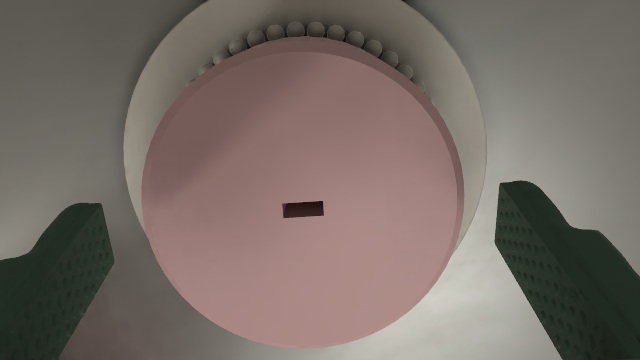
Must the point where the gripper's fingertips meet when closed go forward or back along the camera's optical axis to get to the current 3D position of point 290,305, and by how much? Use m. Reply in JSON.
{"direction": "forward", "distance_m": 0.026}

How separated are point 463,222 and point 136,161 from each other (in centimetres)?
13.9

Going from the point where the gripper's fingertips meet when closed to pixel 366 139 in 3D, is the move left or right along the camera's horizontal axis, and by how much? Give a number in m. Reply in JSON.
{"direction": "right", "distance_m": 0.019}

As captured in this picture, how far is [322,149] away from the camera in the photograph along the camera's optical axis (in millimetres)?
175

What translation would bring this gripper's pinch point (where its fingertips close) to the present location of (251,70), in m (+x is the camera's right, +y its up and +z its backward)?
(-0.015, 0.045, -0.005)

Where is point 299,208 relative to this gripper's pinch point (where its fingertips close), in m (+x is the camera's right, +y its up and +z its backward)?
(-0.002, 0.003, -0.026)

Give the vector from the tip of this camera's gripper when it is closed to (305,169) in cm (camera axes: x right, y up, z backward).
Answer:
(0.1, 1.6, -1.4)

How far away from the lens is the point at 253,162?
0.176 m

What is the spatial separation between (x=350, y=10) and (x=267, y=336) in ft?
0.408

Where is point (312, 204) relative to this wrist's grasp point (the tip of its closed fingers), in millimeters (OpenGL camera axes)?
(3, 4, -30)

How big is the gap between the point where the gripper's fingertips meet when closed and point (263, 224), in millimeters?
23

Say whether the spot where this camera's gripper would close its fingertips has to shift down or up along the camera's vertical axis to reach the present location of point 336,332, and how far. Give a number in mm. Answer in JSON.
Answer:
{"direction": "down", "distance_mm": 39}

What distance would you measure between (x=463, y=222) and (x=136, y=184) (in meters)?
0.138

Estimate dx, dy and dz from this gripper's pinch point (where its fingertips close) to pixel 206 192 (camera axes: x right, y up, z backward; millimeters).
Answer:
(-31, 8, -16)

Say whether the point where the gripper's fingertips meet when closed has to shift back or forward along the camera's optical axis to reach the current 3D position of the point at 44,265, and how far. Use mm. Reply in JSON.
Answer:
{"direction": "back", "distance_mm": 34}

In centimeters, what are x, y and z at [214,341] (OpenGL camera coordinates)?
(-5.2, -8.0, -28.1)

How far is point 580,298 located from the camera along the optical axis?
0.111m

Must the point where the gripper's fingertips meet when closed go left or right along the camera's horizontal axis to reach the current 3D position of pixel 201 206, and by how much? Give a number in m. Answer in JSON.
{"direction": "left", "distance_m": 0.032}

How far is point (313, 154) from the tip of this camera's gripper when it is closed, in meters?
0.024

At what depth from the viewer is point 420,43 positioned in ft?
0.727
